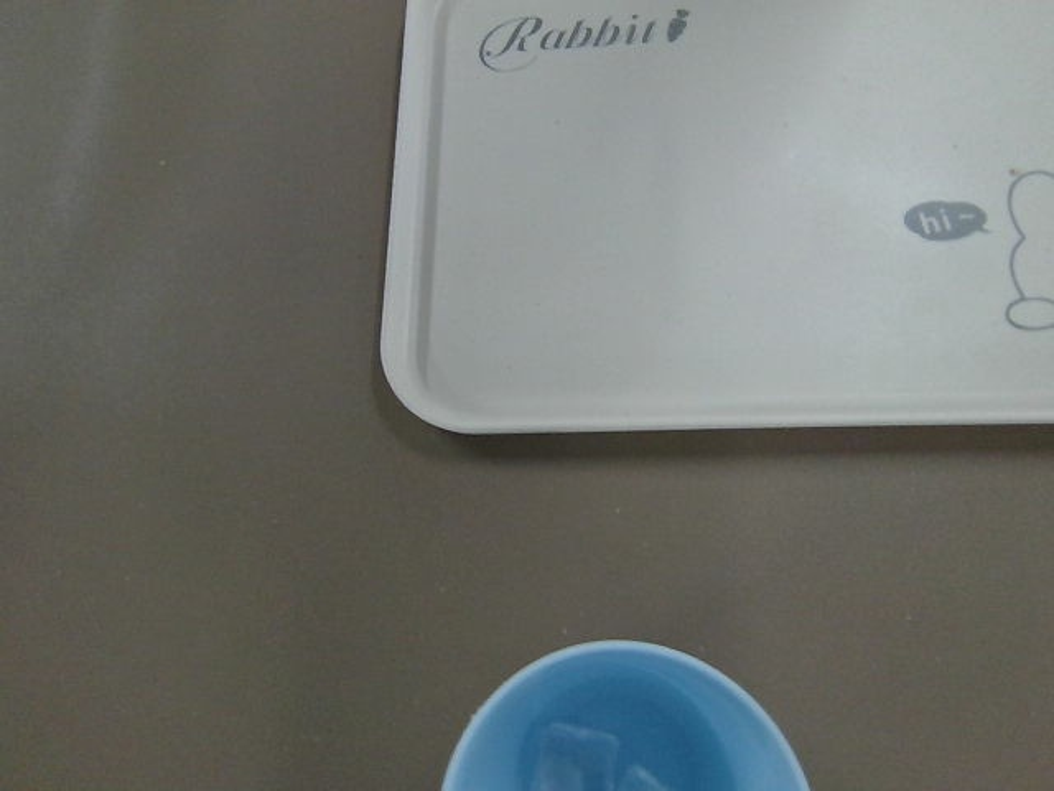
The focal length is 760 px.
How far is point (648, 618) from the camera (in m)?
0.244
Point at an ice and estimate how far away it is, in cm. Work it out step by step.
Location: (577, 757)
Opposite edges: (539, 756), (613, 764)
Span in pixels = √((613 - 539)² + (764 - 756)²) = 74 px
True span ≈ 2.2 cm
Distance from the camera = focal length · true span / span in pixels = 760 · 2.2 / 74 = 22.6 cm
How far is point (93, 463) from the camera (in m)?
0.280
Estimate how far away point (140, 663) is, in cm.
25.5
